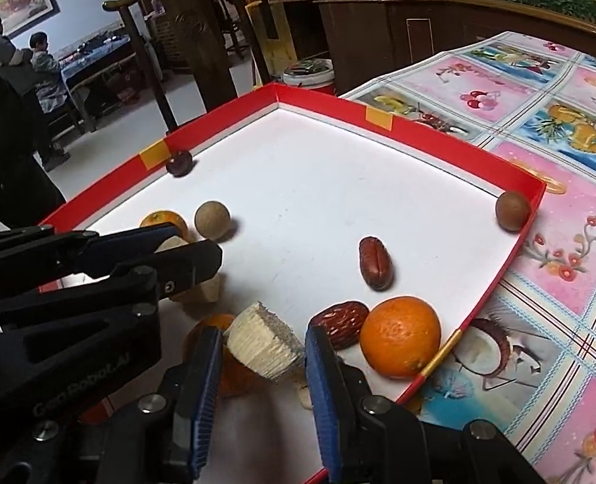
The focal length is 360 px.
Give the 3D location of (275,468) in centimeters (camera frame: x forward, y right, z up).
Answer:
(12.2, -0.7, -9.0)

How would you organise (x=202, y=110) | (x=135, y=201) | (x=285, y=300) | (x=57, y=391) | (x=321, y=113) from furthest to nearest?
(x=202, y=110) → (x=321, y=113) → (x=135, y=201) → (x=285, y=300) → (x=57, y=391)

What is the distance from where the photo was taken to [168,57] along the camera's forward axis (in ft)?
12.033

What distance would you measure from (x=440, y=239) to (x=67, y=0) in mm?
5216

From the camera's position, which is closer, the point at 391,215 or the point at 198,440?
the point at 198,440

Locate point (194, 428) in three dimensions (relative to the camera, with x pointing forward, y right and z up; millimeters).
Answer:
(69, -22, -42)

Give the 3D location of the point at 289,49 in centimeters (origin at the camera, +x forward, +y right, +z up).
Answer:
(195.0, -2.9, 116.6)

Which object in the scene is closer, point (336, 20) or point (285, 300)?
point (285, 300)

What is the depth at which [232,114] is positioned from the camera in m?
0.312

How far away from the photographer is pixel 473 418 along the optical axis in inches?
4.91

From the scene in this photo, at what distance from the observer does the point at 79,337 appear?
0.080m

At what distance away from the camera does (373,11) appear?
1.227 m

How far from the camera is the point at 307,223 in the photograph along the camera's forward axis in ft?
0.711

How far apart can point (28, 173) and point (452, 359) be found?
73.3 cm

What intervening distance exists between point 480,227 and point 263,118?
225 millimetres

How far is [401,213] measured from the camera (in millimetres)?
211

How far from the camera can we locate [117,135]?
8.922ft

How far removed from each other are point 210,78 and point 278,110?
86.3cm

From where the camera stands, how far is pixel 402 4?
45.55 inches

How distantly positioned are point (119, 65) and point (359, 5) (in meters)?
3.006

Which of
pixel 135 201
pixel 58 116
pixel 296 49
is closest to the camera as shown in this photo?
pixel 135 201

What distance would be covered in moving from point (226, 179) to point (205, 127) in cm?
7.1

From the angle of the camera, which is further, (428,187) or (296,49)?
(296,49)
